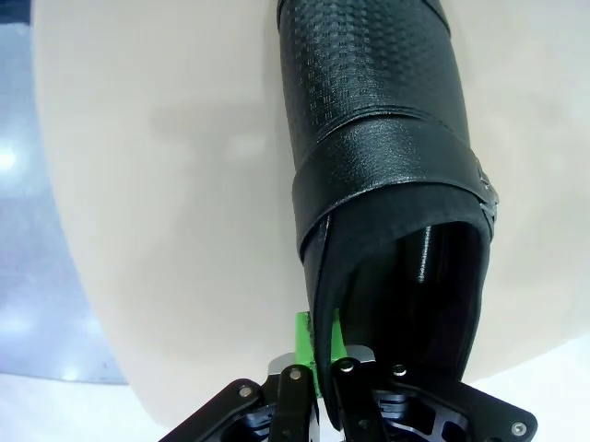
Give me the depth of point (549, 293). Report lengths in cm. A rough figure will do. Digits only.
28

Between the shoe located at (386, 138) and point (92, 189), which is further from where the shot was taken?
point (92, 189)

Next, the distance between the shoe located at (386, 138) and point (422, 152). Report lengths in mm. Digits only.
11

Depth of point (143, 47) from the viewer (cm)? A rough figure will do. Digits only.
16

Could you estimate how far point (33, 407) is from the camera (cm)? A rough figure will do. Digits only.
149

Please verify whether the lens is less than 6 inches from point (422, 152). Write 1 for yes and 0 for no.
1

